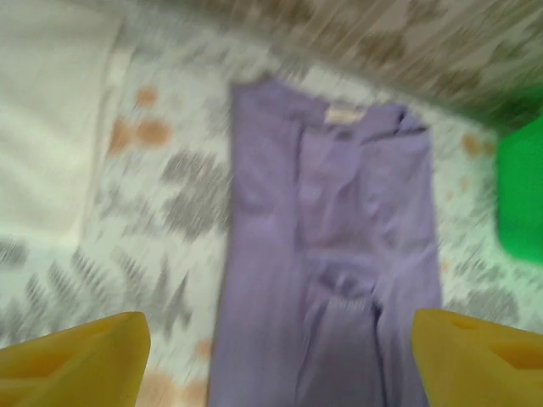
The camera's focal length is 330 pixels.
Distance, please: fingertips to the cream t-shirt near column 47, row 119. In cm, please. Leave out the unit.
27.9
